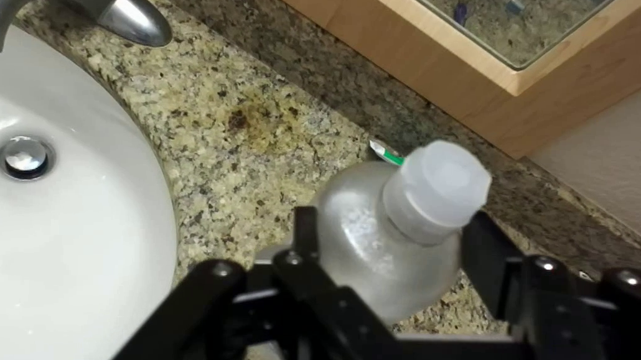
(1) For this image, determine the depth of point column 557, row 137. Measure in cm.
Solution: around 42.2cm
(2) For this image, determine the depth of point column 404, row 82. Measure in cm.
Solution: around 44.2cm
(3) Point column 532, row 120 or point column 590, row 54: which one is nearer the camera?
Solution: point column 590, row 54
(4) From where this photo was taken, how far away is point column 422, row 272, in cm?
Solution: around 15.4cm
